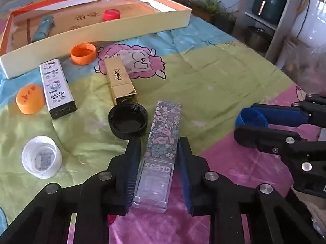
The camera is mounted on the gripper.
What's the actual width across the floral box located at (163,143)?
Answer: 1.9 centimetres.
